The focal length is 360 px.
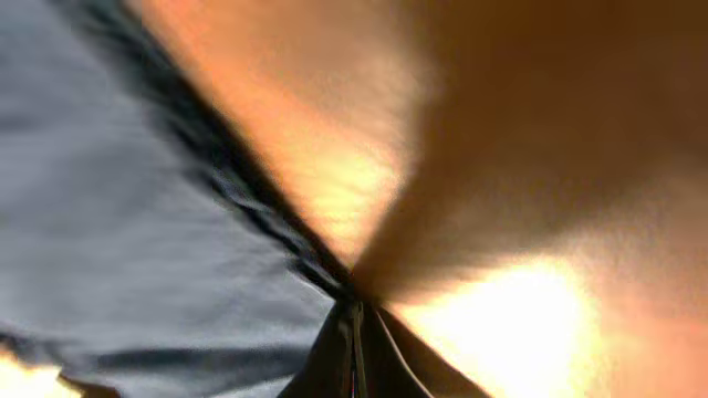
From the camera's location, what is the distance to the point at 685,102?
4.9 cm

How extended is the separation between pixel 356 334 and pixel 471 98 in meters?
0.051

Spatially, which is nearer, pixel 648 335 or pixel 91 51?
pixel 648 335

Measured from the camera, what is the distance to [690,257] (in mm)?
60

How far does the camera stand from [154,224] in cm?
15.4

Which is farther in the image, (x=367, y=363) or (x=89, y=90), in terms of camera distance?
(x=89, y=90)

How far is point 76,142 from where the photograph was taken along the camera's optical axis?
0.464 feet

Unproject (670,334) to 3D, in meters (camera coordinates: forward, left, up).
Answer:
(0.070, -0.063, -0.027)

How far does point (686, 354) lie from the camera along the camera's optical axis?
71mm

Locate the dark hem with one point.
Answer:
[268,228]

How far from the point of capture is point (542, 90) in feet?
0.184

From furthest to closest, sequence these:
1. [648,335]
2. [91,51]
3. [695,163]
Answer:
[91,51] > [648,335] > [695,163]

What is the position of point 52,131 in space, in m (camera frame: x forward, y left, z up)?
(0.140, 0.118, 0.026)

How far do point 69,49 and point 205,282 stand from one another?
102 mm

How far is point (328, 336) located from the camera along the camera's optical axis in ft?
0.239

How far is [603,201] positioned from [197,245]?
5.59 inches

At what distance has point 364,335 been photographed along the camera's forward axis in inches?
2.91
